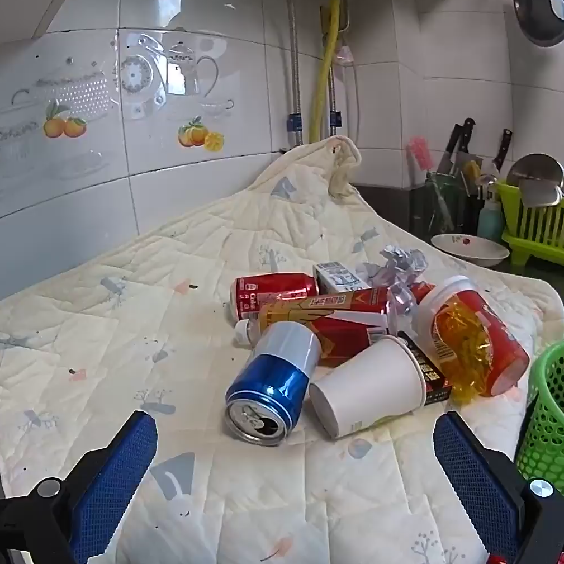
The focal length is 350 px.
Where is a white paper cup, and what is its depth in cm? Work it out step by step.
Location: (368, 384)
Edges: (353, 356), (380, 421)
Span in pixels = √((380 − 353)² + (421 − 356)²) = 70 px
Actual span ≈ 6.0 cm
Depth = focal length × actual span ÷ span in pixels = 350 × 6.0 ÷ 70 = 30.0 cm
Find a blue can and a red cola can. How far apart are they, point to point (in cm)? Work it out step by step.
Blue can: pixel (276, 382), depth ≈ 27.2 cm
Red cola can: pixel (276, 290), depth ≈ 43.8 cm
Difference across the image ≈ 8.6 cm
Depth difference = 43.8 − 27.2 = 16.6 cm
Straight-line distance = √(difference across the image² + depth difference²) = √(8.6² + 16.6²) = 18.7 cm
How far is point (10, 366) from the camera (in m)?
0.32
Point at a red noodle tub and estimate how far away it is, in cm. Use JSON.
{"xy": [487, 325], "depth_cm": 31.5}
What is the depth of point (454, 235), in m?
0.76
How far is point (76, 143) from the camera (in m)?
0.36
